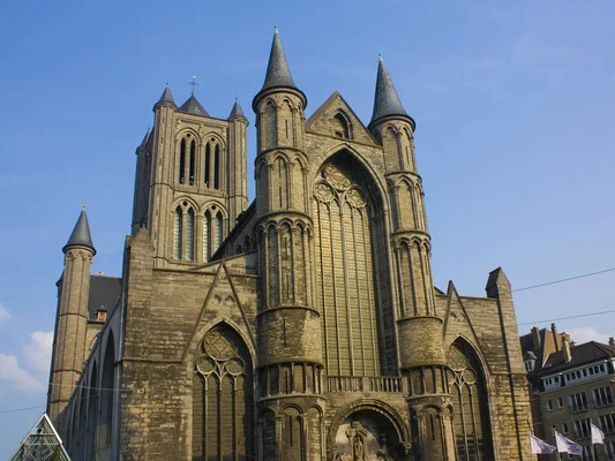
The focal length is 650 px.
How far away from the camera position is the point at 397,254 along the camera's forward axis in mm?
25091

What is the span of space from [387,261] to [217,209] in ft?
87.5

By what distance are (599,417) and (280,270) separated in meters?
34.1

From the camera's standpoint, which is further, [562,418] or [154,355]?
[562,418]

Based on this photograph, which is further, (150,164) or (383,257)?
(150,164)

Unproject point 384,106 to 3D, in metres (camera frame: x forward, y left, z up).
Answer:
(28.28, -3.35, 5.38)

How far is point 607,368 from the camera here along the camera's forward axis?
46.3 metres

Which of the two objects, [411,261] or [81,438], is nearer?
[411,261]

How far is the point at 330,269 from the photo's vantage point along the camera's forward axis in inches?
969

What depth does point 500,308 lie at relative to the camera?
87.2ft

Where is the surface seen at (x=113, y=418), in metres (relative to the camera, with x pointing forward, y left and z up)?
(19.63, 5.85, -5.70)

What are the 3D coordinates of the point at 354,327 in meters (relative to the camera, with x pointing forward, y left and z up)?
(24.12, -1.75, -3.61)

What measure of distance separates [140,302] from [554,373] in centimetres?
3967

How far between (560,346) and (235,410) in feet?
135

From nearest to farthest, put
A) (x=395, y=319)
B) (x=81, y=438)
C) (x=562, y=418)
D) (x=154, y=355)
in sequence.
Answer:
(x=154, y=355) < (x=395, y=319) < (x=81, y=438) < (x=562, y=418)

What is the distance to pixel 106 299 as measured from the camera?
4661 centimetres

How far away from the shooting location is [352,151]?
26343mm

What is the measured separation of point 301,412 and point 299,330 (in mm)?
2619

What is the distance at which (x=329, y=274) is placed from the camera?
24507 mm

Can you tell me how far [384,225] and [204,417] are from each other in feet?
33.6

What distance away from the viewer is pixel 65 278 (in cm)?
4228

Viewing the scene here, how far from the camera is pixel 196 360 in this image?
68.8ft

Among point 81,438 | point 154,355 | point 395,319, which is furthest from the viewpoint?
point 81,438
